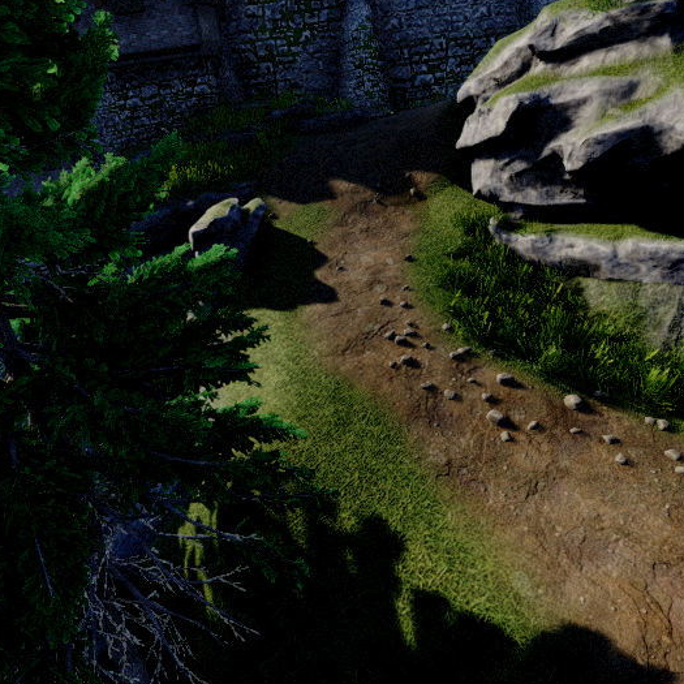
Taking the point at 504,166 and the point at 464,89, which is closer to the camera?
the point at 504,166

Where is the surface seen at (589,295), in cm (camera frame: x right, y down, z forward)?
(579, -112, 976)

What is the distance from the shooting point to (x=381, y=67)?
72.7ft

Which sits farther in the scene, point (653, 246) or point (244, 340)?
point (653, 246)

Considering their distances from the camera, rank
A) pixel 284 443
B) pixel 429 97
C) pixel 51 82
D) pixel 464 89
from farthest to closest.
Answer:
1. pixel 429 97
2. pixel 464 89
3. pixel 284 443
4. pixel 51 82

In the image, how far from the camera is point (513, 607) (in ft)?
17.6

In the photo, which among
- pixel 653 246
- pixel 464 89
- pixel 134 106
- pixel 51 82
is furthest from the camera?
pixel 134 106

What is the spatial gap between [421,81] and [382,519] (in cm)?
2488

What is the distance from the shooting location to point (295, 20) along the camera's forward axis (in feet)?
71.0

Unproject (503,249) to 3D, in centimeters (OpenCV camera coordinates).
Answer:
(432, -250, 1105)

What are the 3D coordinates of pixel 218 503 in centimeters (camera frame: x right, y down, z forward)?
(-209, 270, 720)

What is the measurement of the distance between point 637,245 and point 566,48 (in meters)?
4.62

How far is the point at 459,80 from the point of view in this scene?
77.3ft

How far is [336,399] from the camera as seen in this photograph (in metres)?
8.45

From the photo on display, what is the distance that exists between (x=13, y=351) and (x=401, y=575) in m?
5.48

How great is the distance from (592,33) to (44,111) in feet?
33.4

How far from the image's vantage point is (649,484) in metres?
6.62

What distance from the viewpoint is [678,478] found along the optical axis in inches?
262

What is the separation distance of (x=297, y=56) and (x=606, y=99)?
64.5 feet

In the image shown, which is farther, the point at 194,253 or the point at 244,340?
the point at 194,253

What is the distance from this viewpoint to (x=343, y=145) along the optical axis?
1710cm

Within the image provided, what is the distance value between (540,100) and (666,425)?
704cm

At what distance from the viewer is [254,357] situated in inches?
398
